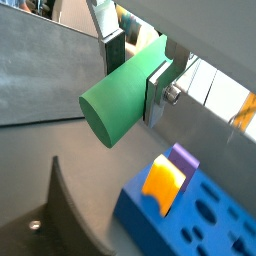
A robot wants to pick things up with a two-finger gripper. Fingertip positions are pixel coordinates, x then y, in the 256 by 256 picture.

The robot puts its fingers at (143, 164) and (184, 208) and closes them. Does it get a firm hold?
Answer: Yes

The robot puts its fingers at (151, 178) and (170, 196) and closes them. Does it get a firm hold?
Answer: No

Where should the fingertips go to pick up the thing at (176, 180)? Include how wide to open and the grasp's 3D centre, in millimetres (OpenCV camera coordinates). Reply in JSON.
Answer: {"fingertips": [[139, 168], [184, 206]], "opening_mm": 84, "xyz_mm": [60, 73, 259]}

